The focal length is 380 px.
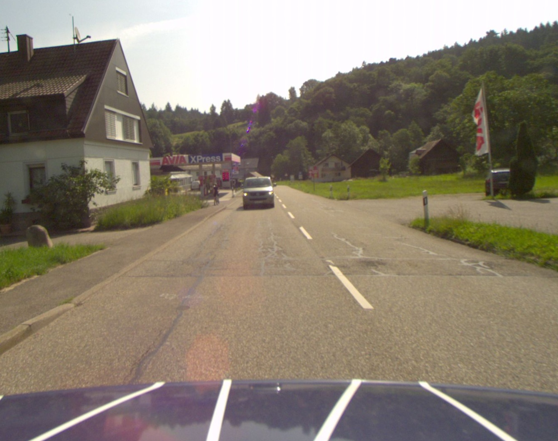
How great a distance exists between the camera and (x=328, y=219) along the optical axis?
1673cm

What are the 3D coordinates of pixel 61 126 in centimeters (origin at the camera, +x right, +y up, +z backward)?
(-1046, 445, -1667)

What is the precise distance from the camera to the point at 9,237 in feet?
53.1

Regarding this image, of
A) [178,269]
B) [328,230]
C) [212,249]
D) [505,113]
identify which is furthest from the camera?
[505,113]

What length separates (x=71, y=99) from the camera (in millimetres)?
17068

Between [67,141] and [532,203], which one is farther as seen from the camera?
[532,203]

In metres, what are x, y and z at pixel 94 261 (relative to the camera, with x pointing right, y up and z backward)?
(-4.27, -0.94, -8.35)

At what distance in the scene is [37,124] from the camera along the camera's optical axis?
54.4 feet

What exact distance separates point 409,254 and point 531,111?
58.5m

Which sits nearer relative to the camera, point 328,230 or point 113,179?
point 328,230

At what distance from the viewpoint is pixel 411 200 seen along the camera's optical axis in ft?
82.8

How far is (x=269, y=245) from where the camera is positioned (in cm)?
1045

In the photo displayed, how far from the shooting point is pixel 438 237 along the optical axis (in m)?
11.6

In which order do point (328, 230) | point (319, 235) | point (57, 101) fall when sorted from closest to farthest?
point (319, 235) < point (328, 230) < point (57, 101)

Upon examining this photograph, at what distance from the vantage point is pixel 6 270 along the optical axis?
7.20 m

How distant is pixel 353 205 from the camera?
24.0 m

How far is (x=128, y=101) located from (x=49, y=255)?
15.7 meters

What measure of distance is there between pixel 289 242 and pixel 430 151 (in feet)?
249

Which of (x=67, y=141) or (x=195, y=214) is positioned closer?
(x=67, y=141)

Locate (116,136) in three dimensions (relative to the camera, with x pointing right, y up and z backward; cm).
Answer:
(-927, 469, -2016)

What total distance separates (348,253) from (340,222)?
6.48 metres

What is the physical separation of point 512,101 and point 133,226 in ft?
198

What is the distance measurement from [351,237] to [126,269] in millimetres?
6823
